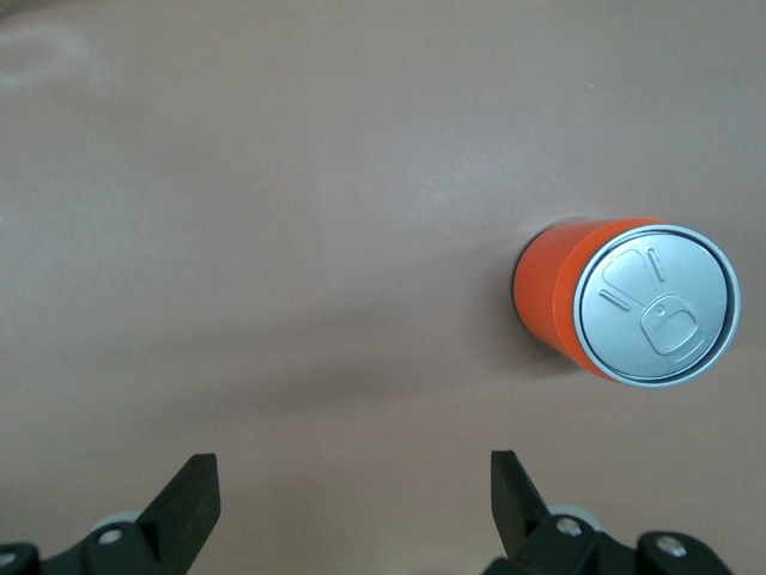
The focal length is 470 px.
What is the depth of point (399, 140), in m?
0.64
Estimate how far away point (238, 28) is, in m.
0.62
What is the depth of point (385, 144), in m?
0.64
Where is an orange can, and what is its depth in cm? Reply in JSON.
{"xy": [637, 298], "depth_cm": 45.9}
